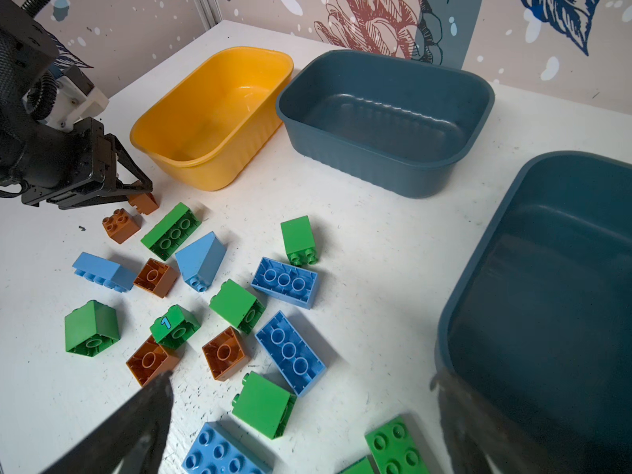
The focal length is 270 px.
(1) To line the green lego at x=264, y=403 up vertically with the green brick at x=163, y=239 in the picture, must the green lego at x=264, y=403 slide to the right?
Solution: no
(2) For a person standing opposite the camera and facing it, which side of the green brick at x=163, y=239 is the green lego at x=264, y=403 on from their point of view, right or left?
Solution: left
